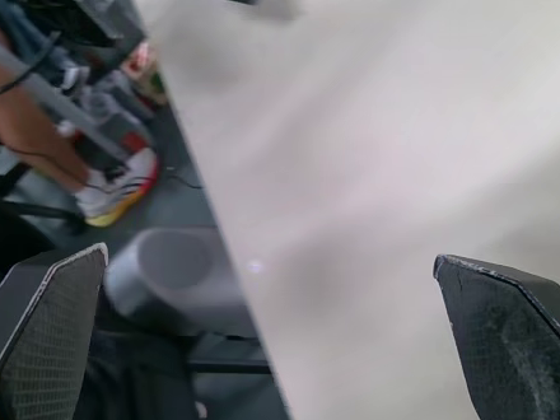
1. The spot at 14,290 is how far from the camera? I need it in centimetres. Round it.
7 cm from the camera.
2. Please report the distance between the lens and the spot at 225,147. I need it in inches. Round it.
It's 9 in away.
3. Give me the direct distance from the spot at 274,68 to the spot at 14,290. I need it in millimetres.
Roughly 174 mm in a straight line.
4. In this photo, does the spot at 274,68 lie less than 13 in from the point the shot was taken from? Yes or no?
yes
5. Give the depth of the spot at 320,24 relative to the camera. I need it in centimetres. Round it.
The camera is 22 cm from the spot at 320,24.
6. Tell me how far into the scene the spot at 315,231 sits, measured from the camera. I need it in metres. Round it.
Depth: 0.17 m.
